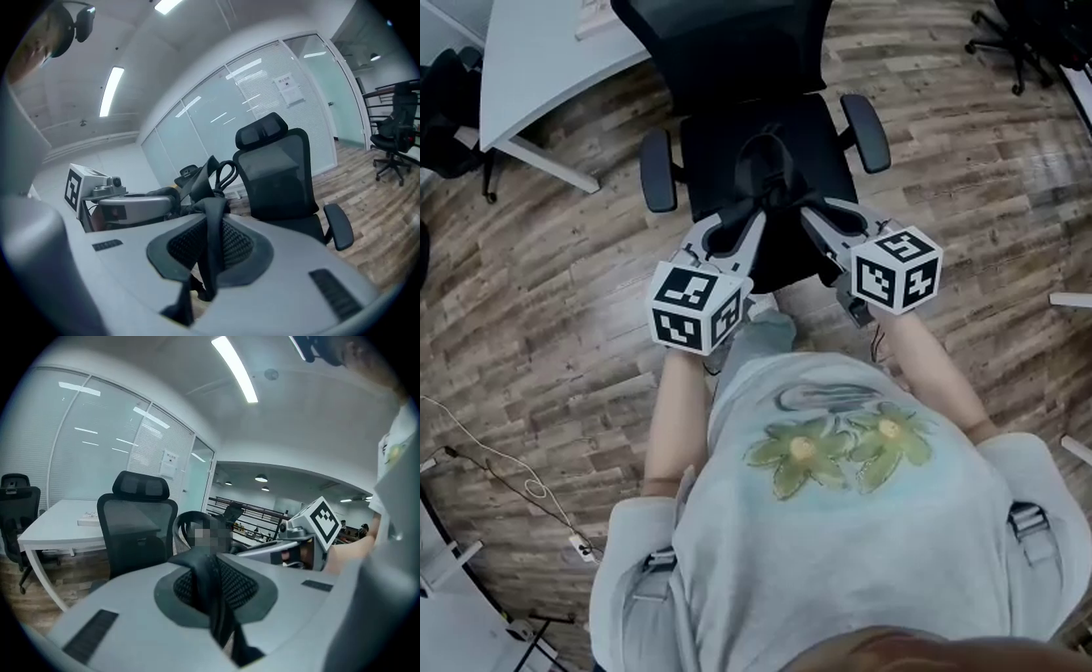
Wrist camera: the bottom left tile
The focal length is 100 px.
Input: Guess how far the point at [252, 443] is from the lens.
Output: 7.2 feet.
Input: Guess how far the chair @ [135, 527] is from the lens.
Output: 1.8 feet.
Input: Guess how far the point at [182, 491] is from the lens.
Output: 6.8 feet.
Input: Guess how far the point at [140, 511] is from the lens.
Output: 1.9 feet.
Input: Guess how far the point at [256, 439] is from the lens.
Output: 7.0 feet.
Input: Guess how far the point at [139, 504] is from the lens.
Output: 1.9 feet.
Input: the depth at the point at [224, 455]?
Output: 8.7 feet.
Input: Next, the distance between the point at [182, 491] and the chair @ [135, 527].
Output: 5.2 feet.
